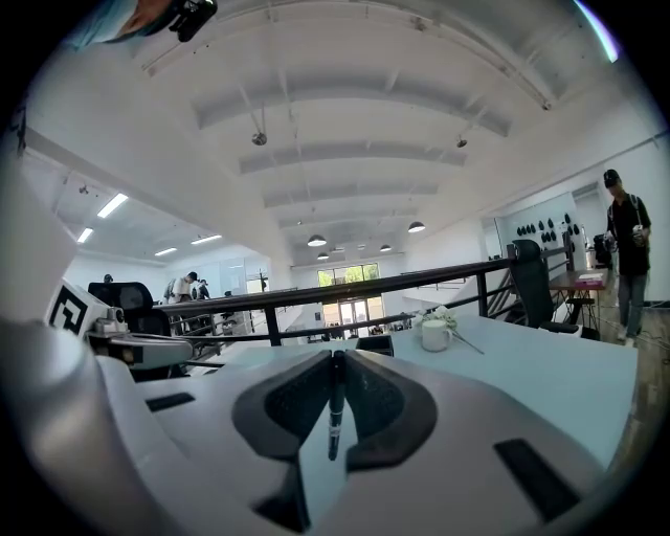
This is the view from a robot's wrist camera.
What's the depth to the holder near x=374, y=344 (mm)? ~385 millimetres
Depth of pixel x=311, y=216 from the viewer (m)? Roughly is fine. ~5.34 metres
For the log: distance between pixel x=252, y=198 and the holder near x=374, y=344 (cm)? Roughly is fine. ~466 centimetres
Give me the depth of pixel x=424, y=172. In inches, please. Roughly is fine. ~150 inches
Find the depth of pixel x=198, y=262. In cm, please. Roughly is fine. ~448 centimetres
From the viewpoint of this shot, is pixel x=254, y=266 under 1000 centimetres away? yes
